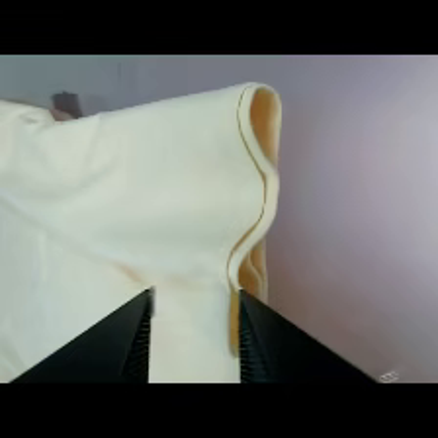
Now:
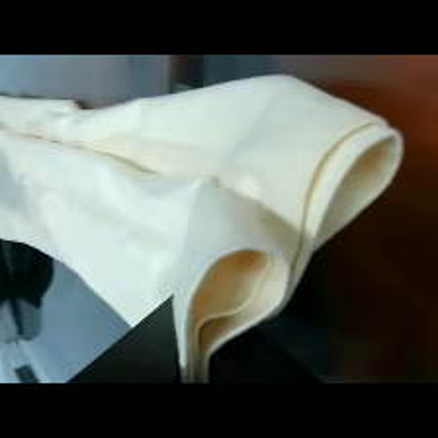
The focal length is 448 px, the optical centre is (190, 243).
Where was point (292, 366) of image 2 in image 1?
on the gripper
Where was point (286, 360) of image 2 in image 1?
on the gripper
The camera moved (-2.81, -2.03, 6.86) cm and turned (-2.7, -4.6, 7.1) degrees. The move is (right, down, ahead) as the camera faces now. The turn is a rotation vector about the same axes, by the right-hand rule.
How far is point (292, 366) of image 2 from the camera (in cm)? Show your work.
In image 1: it moves with the camera, so can't triangulate
Estimated depth ≈ 14.6 cm
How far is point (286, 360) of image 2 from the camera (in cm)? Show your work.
In image 1: it moves with the camera, so can't triangulate
Estimated depth ≈ 15.0 cm
